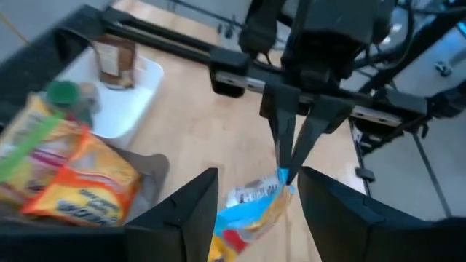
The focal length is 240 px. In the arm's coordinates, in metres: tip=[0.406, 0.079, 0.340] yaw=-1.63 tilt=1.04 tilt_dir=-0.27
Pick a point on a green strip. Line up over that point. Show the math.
Green strip: pixel (10, 162)
Spot straight below the gripper: below the image
Gap right in the image ≈ -0.207 m
Gap up in the image ≈ 0.083 m
Image right, in the arm's axes = (cos(yaw), sin(yaw)) = (cos(-1.63), sin(-1.63)) = (-0.059, -0.998)
Image up, in the arm's axes = (-sin(yaw), cos(yaw)) = (0.998, -0.059)
Move = gap right × image right + gap up × image up = -0.207 × (-0.059, -0.998) + 0.083 × (0.998, -0.059) = (0.095, 0.202) m
New position = tip + move = (0.406, 0.079) + (0.095, 0.202) = (0.501, 0.281) m
Length of the move = √(0.095² + 0.202²) = 0.223 m
Lined up before moving (within 0.02 m)? 0.223 ≥ 0.02, so no
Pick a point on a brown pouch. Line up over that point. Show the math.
Brown pouch: pixel (115, 48)
Spot straight below the gripper: below the image
Gap right in the image ≈ -0.168 m
Gap up in the image ≈ 0.332 m
Image right, in the arm's axes = (cos(yaw), sin(yaw)) = (cos(-1.63), sin(-1.63)) = (-0.059, -0.998)
Image up, in the arm's axes = (-sin(yaw), cos(yaw)) = (0.998, -0.059)
Move = gap right × image right + gap up × image up = -0.168 × (-0.059, -0.998) + 0.332 × (0.998, -0.059) = (0.341, 0.148) m
New position = tip + move = (0.406, 0.079) + (0.341, 0.148) = (0.747, 0.227) m
Length of the move = √(0.341² + 0.148²) = 0.372 m
Lined up before moving (within 0.02 m)? 0.372 ≥ 0.02, so no
